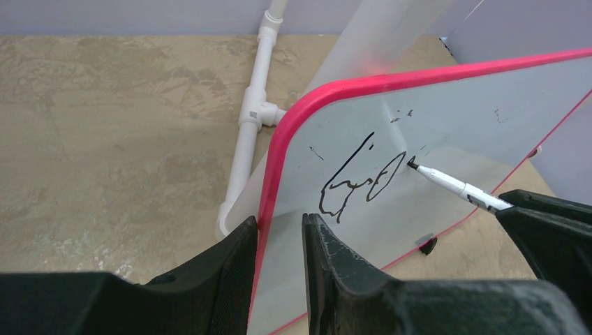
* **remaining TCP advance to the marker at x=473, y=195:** 0.029 metres
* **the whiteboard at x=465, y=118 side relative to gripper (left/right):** right
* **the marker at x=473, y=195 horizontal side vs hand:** right
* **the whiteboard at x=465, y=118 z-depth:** 0.184 metres
